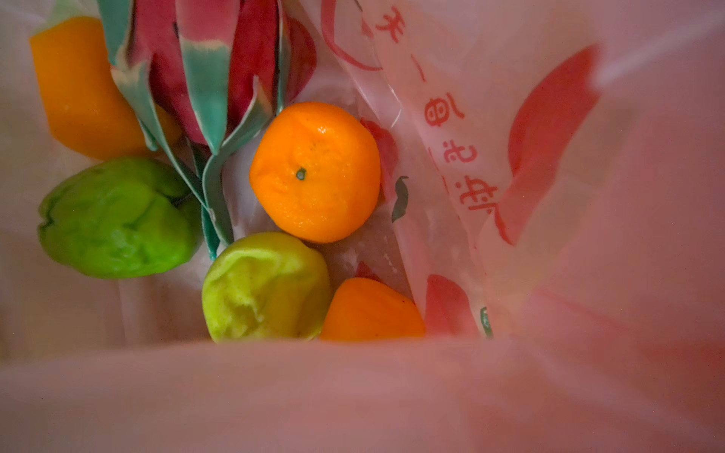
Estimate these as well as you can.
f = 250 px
**Give the depth of the dragon fruit at (204,59) relative to the camera. (in cm)**
11.2 cm

**Depth of the surface at (137,49) from the viewer? (in cm)**
11.0 cm

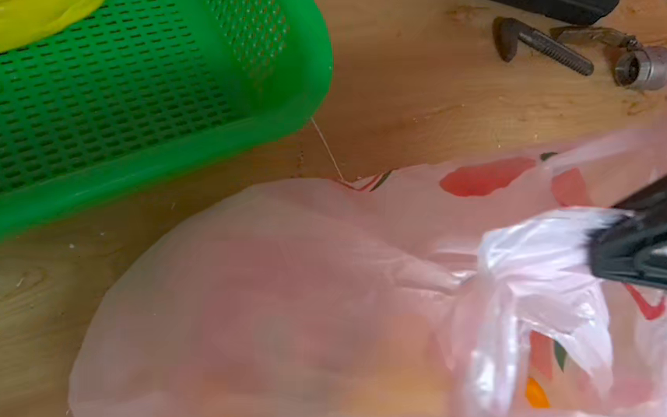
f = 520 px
**Give the depth of the surface at (99,227) relative to the camera. (in cm)**
37.0 cm

**Depth of the surface at (426,148) from the viewer? (in cm)**
46.8 cm

